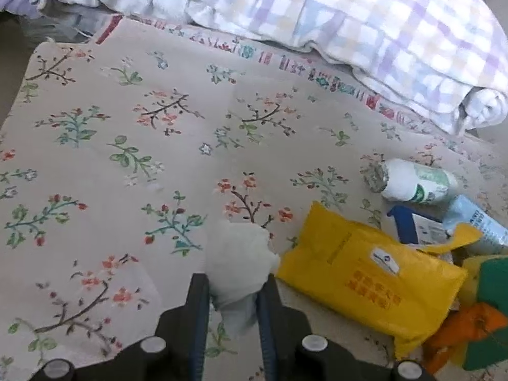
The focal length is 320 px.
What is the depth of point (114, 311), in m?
0.15
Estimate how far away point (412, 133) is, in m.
0.34
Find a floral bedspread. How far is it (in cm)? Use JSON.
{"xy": [138, 136], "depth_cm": 22.1}
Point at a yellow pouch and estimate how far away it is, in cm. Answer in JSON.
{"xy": [400, 291], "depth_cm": 17.5}
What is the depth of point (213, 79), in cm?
27.9
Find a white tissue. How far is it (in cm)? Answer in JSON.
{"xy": [241, 262], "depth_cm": 12.2}
